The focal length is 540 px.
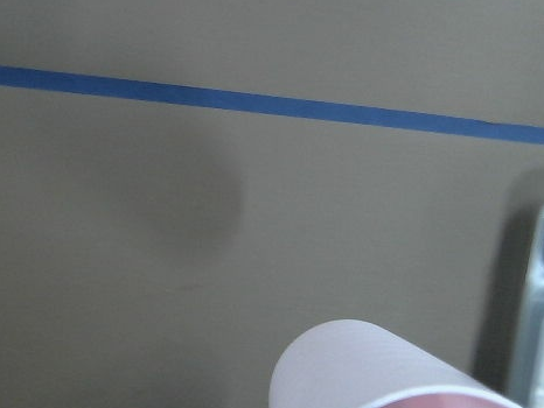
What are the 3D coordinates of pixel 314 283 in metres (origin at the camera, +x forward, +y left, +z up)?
(0.318, -0.025, -0.046)

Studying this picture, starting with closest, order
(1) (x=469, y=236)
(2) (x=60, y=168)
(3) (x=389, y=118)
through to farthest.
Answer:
1. (2) (x=60, y=168)
2. (3) (x=389, y=118)
3. (1) (x=469, y=236)

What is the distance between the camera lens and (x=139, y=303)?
301 mm

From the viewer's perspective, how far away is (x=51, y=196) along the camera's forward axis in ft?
0.930

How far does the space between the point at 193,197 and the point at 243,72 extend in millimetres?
73

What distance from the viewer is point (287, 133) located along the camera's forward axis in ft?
0.989

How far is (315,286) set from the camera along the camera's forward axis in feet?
1.043

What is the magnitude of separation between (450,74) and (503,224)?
0.315ft

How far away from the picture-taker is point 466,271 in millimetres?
334

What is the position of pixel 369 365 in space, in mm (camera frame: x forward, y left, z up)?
(173, -30, -50)

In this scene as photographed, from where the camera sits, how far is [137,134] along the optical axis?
0.941ft

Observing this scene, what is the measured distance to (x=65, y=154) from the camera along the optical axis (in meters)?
0.282

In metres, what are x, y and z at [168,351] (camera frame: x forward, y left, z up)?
(0.308, 0.059, -0.084)

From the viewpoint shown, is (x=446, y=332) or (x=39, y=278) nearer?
(x=39, y=278)

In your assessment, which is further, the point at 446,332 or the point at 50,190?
the point at 446,332

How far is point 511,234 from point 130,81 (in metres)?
0.240

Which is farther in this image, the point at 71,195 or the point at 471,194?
the point at 471,194

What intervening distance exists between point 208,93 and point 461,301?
195 mm

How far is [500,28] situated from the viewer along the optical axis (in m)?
0.314

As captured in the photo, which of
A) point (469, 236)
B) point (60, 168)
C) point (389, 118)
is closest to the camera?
point (60, 168)

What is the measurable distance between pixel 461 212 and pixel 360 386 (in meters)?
0.192

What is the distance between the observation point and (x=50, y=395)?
0.299m

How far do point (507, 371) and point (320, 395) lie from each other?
22.9 centimetres
